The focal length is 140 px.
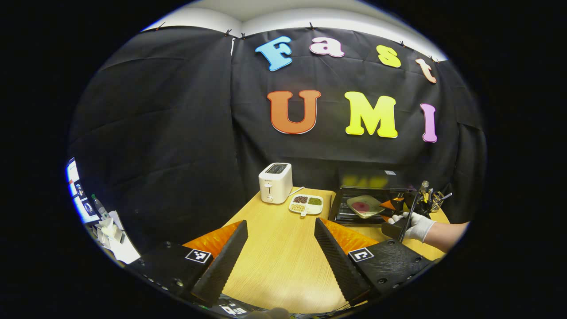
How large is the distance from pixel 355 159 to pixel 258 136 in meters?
0.604

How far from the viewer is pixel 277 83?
2.454 feet

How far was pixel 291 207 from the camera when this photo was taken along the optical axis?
595 mm

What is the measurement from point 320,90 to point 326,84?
2.50 inches

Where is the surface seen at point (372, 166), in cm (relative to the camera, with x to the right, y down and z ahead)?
(53.6, 2.5, 71.9)

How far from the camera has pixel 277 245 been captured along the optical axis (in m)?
0.394

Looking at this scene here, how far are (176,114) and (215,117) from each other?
23.3 centimetres

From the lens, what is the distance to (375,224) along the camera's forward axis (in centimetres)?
42.9

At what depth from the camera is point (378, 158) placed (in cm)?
69.7

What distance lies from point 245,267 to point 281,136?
0.754 metres

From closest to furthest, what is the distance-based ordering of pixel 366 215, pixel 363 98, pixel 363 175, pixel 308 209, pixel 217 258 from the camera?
pixel 217 258 → pixel 366 215 → pixel 363 175 → pixel 308 209 → pixel 363 98

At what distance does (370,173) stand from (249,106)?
0.773 meters

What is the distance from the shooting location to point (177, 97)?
1.570ft

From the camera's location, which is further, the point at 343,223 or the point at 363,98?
the point at 363,98

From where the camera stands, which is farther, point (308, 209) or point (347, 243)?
point (308, 209)

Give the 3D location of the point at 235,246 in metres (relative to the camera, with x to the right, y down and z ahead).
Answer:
(-0.041, 0.085, 0.100)

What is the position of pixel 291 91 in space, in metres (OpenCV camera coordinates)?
(0.055, -0.480, 0.748)

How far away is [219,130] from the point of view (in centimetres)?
73.7

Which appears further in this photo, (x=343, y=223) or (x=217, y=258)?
(x=343, y=223)

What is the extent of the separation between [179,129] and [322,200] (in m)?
0.802

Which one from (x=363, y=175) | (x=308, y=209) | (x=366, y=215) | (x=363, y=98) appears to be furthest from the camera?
(x=363, y=98)

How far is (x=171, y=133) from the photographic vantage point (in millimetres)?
502

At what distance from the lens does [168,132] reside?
491mm
